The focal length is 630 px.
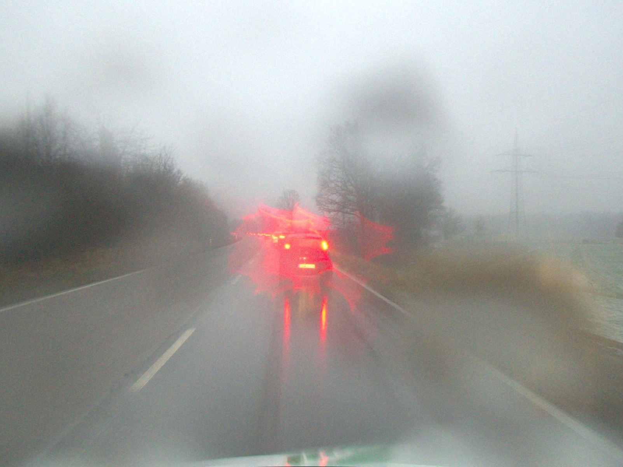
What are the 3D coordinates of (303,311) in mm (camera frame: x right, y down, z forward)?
(-227, 2170, 18423)

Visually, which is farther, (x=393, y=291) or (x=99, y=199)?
(x=99, y=199)

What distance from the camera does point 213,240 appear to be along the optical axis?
57.7 metres

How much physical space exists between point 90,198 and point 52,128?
486cm

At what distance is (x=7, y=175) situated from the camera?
24.4 m

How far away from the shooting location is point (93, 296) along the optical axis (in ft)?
47.5

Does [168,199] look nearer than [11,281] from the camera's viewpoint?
No

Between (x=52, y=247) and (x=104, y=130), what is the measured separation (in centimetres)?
2732

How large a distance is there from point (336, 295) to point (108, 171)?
26078 millimetres

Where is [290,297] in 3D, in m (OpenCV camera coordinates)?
(-0.61, 1.81, 18.54)

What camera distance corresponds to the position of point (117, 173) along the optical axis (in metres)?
40.0

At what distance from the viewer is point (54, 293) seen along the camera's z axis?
14502mm

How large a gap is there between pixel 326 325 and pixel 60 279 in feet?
26.9

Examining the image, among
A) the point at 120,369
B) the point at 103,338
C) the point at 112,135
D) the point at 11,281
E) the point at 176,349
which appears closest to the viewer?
the point at 120,369

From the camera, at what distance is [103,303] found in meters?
12.9

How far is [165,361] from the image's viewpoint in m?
7.42

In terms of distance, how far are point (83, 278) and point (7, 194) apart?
6.21 meters

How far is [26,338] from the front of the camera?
29.3 feet

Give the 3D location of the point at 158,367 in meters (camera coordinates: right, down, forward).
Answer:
(-1.74, 1.44, 7.11)

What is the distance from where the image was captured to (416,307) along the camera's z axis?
13.3 m

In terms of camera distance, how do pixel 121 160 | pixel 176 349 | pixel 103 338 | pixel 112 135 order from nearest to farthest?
pixel 176 349 < pixel 103 338 < pixel 121 160 < pixel 112 135

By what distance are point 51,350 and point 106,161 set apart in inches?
1355

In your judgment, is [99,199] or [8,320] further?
[99,199]
